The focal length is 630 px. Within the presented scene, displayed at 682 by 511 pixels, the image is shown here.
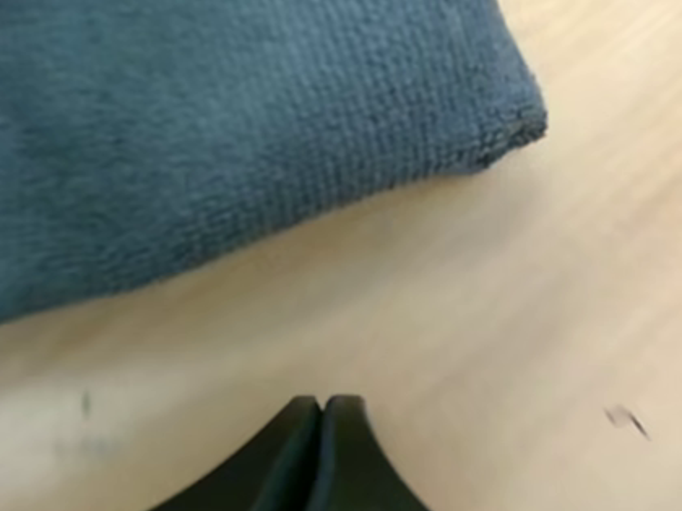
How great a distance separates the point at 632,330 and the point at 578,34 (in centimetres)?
7.8

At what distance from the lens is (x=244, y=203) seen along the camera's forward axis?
0.118m

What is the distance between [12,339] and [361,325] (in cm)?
6.8

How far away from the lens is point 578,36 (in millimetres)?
159

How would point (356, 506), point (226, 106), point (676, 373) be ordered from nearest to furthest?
1. point (356, 506)
2. point (226, 106)
3. point (676, 373)

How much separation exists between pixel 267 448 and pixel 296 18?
0.247 ft

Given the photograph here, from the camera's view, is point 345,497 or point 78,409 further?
point 78,409

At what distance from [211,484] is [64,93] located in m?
0.083

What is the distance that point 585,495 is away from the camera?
0.430ft

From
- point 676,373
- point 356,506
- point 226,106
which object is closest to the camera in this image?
point 356,506

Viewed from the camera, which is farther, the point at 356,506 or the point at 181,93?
the point at 181,93

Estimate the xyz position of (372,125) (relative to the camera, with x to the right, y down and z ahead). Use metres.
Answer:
(0.006, -0.024, 0.114)

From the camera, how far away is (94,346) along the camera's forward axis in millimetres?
128

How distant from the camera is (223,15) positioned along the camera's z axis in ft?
0.391

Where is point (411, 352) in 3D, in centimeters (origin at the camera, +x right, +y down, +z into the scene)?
(1.5, 2.1, 13.4)

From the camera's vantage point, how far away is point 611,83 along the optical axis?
0.157m

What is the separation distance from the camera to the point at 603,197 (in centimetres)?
14.9

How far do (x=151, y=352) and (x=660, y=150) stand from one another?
0.427 ft

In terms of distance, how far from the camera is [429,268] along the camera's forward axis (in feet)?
0.457

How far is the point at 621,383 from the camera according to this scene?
5.43 inches

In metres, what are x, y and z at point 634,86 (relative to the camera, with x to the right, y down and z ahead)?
(0.077, -0.044, 0.157)

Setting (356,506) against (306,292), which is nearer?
(356,506)

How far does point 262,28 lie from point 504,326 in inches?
3.14
